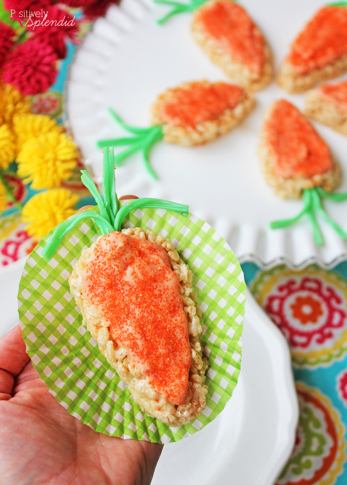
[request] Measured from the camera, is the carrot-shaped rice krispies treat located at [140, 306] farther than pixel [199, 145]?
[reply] No
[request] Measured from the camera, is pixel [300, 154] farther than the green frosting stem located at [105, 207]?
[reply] Yes
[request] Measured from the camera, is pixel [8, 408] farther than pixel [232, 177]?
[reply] No
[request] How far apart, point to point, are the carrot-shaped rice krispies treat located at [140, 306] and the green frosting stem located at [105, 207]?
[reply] Close to 4.5 cm.
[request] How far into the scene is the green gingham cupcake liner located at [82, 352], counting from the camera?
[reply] Close to 25.1 cm.
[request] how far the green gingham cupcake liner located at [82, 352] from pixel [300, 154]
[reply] 19.6 cm or so.
